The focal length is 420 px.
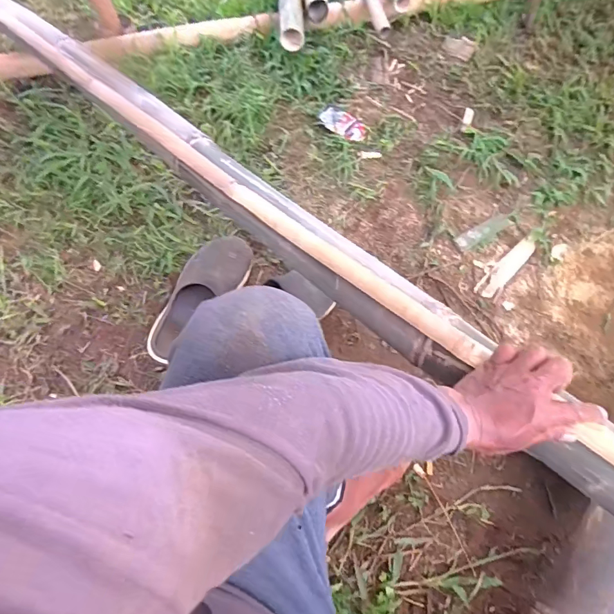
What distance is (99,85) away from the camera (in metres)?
0.84

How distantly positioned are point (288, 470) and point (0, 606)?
13.1 cm

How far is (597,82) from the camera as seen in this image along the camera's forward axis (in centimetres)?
109.6

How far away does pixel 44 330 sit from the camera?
0.82 metres

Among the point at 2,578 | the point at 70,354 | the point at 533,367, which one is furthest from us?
the point at 70,354

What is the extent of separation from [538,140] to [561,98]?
0.16 meters

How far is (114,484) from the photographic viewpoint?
0.14 m

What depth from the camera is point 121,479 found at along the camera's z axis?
14.2 cm

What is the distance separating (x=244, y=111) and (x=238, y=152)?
9.8cm

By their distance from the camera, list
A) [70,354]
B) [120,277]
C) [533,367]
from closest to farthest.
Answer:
[533,367] → [70,354] → [120,277]

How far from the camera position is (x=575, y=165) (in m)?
0.97

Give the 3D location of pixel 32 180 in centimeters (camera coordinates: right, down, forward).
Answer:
(-66.4, -30.6, 100.6)

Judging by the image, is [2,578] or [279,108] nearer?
[2,578]

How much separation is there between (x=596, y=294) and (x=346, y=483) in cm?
64.7

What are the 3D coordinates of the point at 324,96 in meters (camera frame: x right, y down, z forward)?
(0.045, -0.552, 1.093)

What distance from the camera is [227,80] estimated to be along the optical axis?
44.47 inches

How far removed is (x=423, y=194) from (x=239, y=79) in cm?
58.9

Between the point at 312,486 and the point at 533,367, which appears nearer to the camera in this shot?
the point at 312,486

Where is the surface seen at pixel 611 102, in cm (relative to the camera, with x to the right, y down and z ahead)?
(77.2, -52.0, 105.6)

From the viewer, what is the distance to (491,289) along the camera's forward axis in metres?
0.83

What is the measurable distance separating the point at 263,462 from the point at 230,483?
2.3cm

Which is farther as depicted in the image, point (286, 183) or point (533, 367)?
point (286, 183)

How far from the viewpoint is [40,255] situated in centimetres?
90.2
